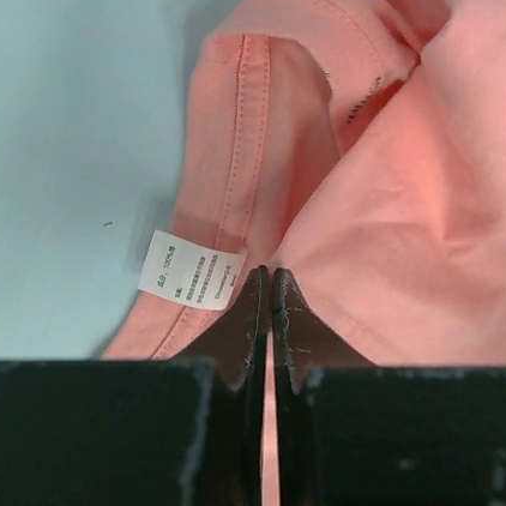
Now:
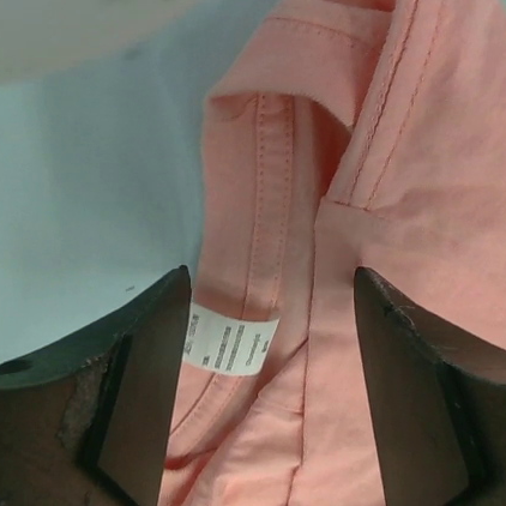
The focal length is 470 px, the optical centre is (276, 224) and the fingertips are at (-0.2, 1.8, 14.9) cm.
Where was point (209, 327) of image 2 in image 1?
[183, 259]
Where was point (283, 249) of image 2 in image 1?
[255, 184]
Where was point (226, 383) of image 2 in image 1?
[193, 319]
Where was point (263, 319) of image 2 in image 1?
[233, 250]
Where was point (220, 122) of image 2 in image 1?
[209, 65]
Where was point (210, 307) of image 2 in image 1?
[186, 237]
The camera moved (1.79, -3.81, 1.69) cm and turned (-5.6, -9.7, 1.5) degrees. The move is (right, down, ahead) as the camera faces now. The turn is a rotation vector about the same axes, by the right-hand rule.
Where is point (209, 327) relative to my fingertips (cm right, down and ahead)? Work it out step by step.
In image 1: (183, 259)
Lens distortion: small
With the camera's turn undone = (183, 259) rotated by (5.6, 9.7, -1.5) degrees = (264, 214)
Disparity in y = 214 − 327 = -113 px
Pixels from centre = 214 − 224 = -10 px
Depth = (focal length × move down − pixels from centre × move ahead) ÷ disparity = (470 × (-3.81) − (-10) × 1.69) ÷ (-113) = (-1790.7 − (-16.9)) ÷ (-113) = -1773.8 ÷ (-113) = 15.7 cm
Right of the camera = (x − centre x) × depth ÷ focal length = (209 − 276) × 15.7 ÷ 470 = -2.2 cm
Down from the camera = (y − centre y) × depth ÷ focal length = (327 − 224) × 15.7 ÷ 470 = 3.4 cm
From the fingertips = (right, down, depth) − fingertips = (-2.2, 3.4, 15.7) − (-0.2, 1.8, 14.9) = (-2.0, 1.6, 0.8) cm
Between the fingers? maybe
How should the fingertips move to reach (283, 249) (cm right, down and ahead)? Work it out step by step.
In image 1: (255, 184)
Lens distortion: small
With the camera's turn undone = (255, 184) rotated by (5.6, 9.7, -1.5) degrees = (334, 136)
Disparity in y = 136 − 249 = -113 px
Pixels from centre = 136 − 224 = -88 px
Depth = (focal length × move down − pixels from centre × move ahead) ÷ disparity = (470 × (-3.81) − (-88) × 1.69) ÷ (-113) = (-1790.7 − (-148.72)) ÷ (-113) = -1641.98 ÷ (-113) = 14.5 cm
Right of the camera = (x − centre x) × depth ÷ focal length = (283 − 276) × 14.5 ÷ 470 = 0.2 cm
Down from the camera = (y − centre y) × depth ÷ focal length = (249 − 224) × 14.5 ÷ 470 = 0.8 cm
From the fingertips = (right, down, depth) − fingertips = (0.2, 0.8, 14.5) − (-0.2, 1.8, 14.9) = (0.4, -1.0, -0.4) cm
Between the fingers? yes
